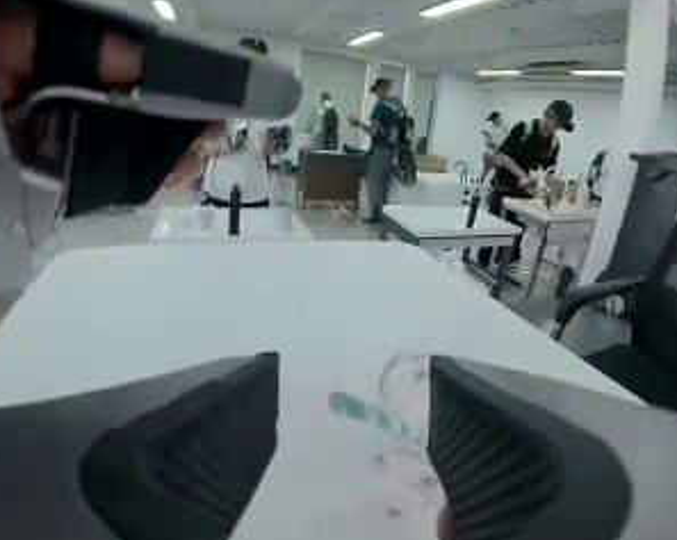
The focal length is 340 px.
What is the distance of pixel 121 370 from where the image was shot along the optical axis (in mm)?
373

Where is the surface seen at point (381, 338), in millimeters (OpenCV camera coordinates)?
(58, 93, 472)

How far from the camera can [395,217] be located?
74.67 inches

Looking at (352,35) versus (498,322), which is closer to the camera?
(498,322)

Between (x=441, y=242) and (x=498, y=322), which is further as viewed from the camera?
(x=441, y=242)

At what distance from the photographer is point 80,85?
0.108 meters

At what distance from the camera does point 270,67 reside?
12.7 centimetres

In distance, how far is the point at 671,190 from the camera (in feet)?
4.985

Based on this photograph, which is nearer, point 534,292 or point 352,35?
point 534,292

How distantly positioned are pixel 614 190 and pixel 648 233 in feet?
2.120

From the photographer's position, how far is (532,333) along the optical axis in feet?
1.509

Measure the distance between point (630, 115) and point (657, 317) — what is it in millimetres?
2156

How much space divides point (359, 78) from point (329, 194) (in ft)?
7.218

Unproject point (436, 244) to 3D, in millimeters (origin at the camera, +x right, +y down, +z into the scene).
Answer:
(499, -119, 1722)

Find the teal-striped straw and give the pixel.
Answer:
(352, 411)

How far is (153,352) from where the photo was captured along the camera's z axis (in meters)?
0.410

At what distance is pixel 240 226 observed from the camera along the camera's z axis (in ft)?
4.631

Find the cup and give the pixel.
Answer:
(406, 459)

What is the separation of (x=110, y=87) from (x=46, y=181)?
0.155 feet
